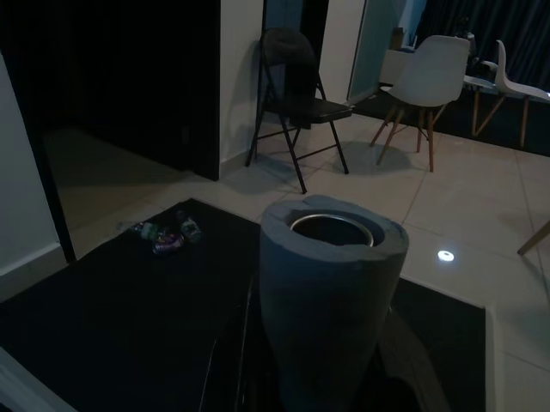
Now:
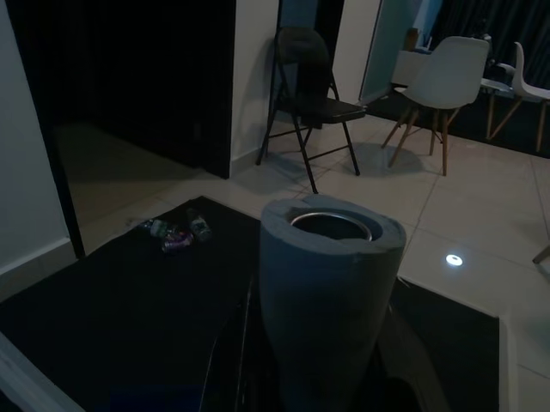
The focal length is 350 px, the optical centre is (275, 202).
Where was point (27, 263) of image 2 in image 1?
[16, 270]
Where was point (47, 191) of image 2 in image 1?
[36, 197]
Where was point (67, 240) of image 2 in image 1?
[57, 245]
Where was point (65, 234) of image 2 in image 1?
[55, 239]
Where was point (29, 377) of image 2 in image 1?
[21, 382]
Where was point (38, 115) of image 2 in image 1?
[24, 121]
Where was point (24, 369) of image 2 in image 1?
[16, 375]
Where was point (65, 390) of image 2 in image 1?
[58, 394]
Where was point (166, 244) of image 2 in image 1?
[156, 246]
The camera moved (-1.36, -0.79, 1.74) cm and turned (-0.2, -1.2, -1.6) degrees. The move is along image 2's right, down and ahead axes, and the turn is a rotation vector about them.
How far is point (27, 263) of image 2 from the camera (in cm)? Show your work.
In image 1: (16, 270)
Lens distortion: small
Corrected for the turn = (16, 270) rotated by (0.2, 1.2, 1.6) degrees = (26, 261)
Parallax in y = 261 - 263 = -2 px, too small to triangulate
Estimated depth ~ 111.7 cm
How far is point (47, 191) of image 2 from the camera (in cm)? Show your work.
In image 1: (36, 197)
Lens distortion: small
Corrected for the turn = (36, 197) rotated by (0.2, 1.2, 1.6) degrees = (47, 189)
Parallax in y = 189 - 191 = -2 px, too small to triangulate
Estimated depth ~ 110.6 cm
